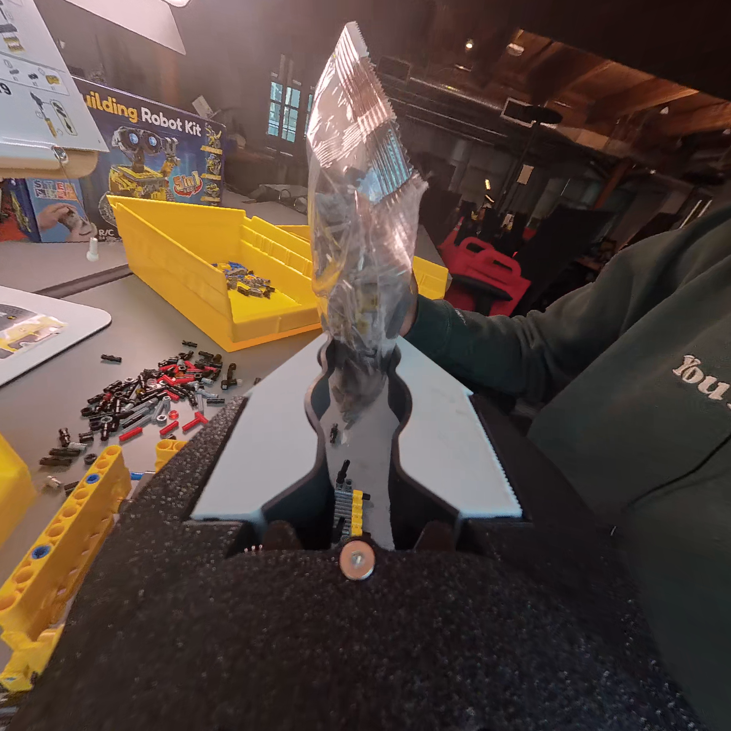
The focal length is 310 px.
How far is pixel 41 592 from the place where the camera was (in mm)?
117

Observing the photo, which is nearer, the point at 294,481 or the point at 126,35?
the point at 294,481

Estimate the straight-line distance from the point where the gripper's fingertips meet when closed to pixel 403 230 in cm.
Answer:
6.3

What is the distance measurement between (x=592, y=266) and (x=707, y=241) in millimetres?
3895

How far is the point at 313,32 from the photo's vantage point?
357.5 centimetres

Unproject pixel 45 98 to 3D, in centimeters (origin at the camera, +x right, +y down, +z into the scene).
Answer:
(-28.4, -23.7, 27.2)

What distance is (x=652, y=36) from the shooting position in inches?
107.63

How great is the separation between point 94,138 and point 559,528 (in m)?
0.481

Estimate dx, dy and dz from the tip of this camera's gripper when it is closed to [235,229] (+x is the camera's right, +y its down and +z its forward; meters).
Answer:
(-0.244, -0.240, 0.422)

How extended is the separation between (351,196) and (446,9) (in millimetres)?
5898

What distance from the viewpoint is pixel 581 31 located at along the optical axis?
2.806 metres

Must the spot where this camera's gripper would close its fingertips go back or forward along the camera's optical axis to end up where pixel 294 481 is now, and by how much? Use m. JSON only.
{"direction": "back", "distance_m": 0.084}

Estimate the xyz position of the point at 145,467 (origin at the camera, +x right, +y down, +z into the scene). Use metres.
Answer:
(-0.165, 0.076, 0.229)

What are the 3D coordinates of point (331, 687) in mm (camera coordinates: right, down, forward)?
(-4, 41, 39)

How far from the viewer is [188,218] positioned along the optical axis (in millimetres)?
506

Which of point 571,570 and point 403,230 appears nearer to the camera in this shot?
point 571,570

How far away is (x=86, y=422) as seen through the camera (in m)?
0.247

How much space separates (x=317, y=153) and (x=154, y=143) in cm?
63.2

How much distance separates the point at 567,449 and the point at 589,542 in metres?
0.271

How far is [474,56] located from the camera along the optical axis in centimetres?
465.9

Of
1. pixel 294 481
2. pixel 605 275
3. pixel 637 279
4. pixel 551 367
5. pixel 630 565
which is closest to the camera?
pixel 294 481

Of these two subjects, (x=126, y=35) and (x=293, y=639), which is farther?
(x=126, y=35)

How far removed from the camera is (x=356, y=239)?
9.9cm

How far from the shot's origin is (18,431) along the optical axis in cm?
22.6

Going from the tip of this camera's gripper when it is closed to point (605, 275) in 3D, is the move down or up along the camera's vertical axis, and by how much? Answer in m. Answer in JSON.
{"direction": "up", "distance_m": 0.088}

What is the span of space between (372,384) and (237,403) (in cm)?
5.5

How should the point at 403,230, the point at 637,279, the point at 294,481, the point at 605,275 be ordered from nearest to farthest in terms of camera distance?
the point at 294,481 < the point at 403,230 < the point at 637,279 < the point at 605,275
